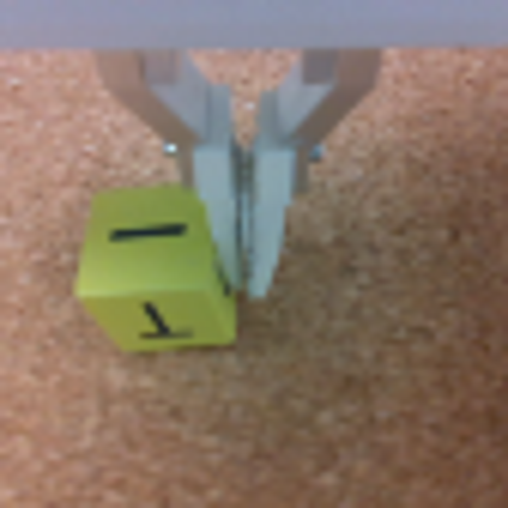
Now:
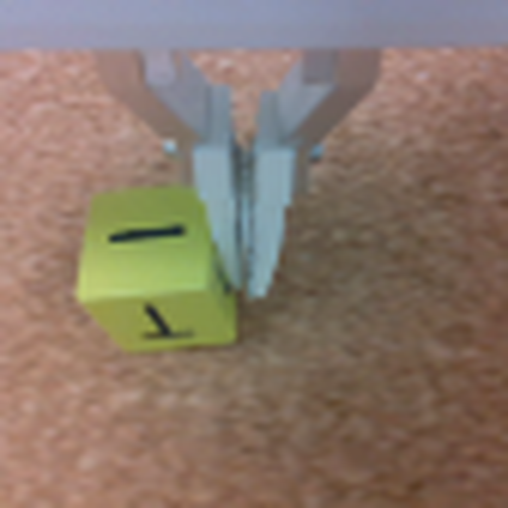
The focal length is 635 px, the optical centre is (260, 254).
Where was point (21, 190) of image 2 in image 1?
out of view
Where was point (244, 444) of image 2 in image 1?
out of view
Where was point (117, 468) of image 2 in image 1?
out of view
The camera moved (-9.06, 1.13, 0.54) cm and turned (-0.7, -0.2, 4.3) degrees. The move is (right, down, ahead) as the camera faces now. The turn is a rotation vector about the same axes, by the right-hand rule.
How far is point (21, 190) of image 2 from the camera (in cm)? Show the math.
Same point in image 1: out of view, so can't triangulate
Depth ≈ 22.3 cm
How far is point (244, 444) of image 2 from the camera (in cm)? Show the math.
Same point in image 1: out of view, so can't triangulate
Depth ≈ 16.8 cm
